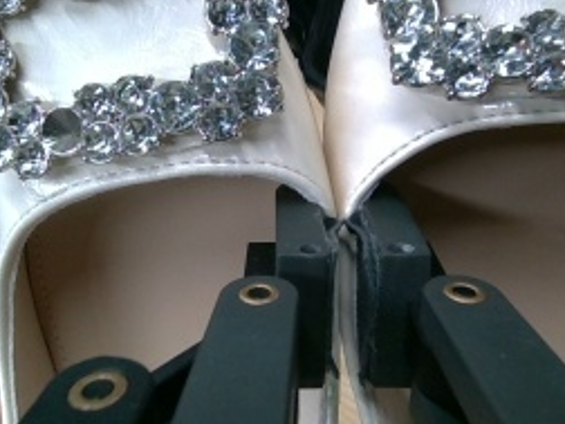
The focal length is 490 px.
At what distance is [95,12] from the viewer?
9.1cm

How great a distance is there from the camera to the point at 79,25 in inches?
3.59

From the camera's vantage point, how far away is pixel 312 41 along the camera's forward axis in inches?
11.51

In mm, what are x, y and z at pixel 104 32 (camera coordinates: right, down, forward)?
(-34, -34, 91)

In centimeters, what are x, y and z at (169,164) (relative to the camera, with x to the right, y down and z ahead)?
(-2.2, -0.9, 9.3)

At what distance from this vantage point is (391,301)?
0.077 meters

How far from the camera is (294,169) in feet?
0.308

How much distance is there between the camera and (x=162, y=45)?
9.1 cm

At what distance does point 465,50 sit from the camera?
0.083 metres

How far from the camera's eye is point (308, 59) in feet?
0.944

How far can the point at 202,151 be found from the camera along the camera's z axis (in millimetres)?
93

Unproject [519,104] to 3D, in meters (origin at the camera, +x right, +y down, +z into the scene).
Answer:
(0.043, -0.020, 0.087)

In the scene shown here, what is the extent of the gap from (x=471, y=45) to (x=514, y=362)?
0.177 feet
